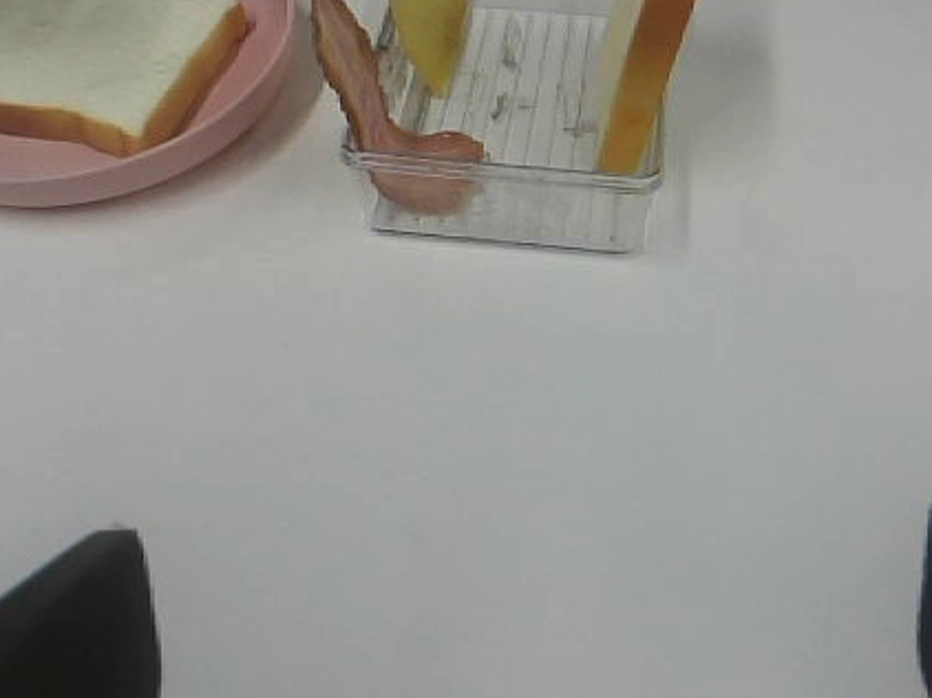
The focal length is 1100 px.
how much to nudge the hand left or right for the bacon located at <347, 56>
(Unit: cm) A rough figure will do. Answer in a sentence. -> Measured sideways from the fingers, the position of the bacon located at <347, 56> is 6 centimeters to the left.
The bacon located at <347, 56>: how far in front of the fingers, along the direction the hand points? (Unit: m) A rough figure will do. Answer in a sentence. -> The axial distance from the jaws to the bacon located at <347, 56> is 0.36 meters.
